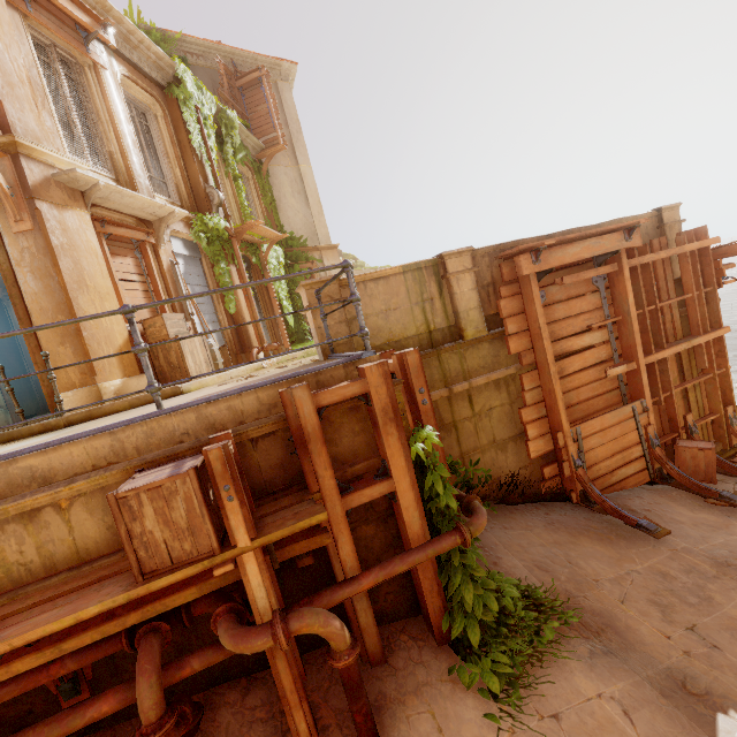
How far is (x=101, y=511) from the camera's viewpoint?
9.99ft

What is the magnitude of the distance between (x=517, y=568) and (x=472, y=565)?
1465 millimetres

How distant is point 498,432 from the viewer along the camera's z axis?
255 inches

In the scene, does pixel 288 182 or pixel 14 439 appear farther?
pixel 288 182

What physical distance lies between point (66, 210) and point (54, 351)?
2.58 m

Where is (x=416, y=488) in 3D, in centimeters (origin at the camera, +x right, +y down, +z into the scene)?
(47, 119, 365)

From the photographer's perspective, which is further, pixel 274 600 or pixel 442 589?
pixel 442 589

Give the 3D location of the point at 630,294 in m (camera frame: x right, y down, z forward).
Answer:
(4.78, -1.35, 6.72)

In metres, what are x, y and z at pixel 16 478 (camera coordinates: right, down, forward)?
(-2.81, 0.88, 2.94)

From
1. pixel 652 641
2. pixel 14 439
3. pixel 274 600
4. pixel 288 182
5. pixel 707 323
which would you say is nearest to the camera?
pixel 274 600

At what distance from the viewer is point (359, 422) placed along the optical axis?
371cm

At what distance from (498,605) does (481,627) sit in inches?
18.6

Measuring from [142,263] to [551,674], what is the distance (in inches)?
404

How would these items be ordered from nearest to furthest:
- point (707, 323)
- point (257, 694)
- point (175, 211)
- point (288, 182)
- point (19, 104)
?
point (257, 694), point (19, 104), point (707, 323), point (175, 211), point (288, 182)

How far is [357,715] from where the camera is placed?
9.14 ft

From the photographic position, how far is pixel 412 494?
3564mm

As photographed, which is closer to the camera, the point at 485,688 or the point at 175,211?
the point at 485,688

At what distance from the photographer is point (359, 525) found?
3732 millimetres

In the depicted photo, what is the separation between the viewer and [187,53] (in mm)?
14688

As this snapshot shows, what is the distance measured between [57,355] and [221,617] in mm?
5865

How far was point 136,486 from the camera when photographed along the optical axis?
8.38 ft

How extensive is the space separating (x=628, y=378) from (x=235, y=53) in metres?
19.1

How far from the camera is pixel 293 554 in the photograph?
3.20m
